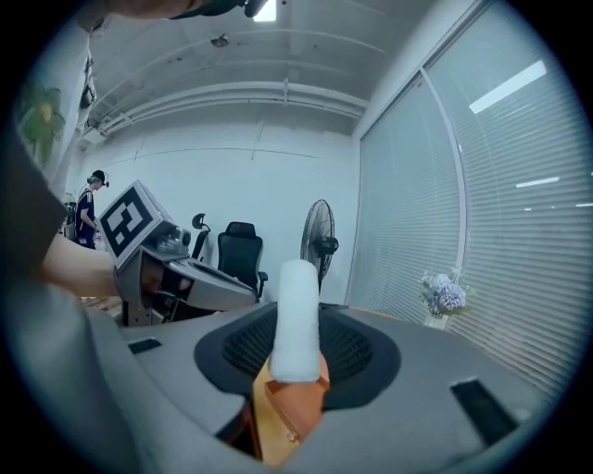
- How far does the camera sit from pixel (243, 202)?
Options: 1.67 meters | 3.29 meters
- 1.67 meters
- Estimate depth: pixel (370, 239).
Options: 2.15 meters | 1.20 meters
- 1.20 meters
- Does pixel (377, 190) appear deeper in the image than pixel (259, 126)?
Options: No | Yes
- No
